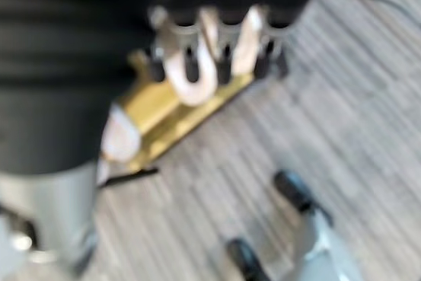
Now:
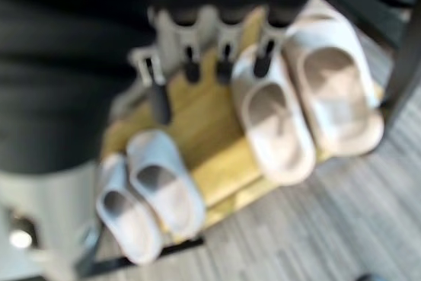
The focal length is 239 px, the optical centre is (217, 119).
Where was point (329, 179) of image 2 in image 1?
[253, 103]
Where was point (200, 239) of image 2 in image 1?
[155, 168]
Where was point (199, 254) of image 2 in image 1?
[155, 180]
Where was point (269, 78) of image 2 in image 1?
hidden
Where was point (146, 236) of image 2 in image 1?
hidden
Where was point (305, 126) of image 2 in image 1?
[208, 56]
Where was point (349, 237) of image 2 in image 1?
[269, 145]
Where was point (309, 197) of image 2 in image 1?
[238, 120]
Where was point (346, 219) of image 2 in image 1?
[266, 133]
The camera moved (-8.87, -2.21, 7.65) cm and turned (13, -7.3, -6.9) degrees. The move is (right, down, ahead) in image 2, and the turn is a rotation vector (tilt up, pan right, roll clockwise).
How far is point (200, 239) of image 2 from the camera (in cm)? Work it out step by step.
Same point in image 1: (155, 168)
Lens distortion: small
Corrected for the turn = (155, 168) rotated by (-13, 7.3, 6.9) degrees = (174, 219)
Disparity in x = 174 − 200 = -26 px
Pixels from centre = 174 − 217 = -43 px
Depth = (focal length × move right − pixels from centre × move ahead) ÷ disparity = (239 × (-8.87) − (-43) × 7.65) ÷ (-26) = (-2119.93 − (-328.95)) ÷ (-26) = -1790.98 ÷ (-26) = 68.9 cm
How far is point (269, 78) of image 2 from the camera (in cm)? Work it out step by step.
Same point in image 1: hidden, so can't triangulate
Depth by eye ≈ 35.3 cm
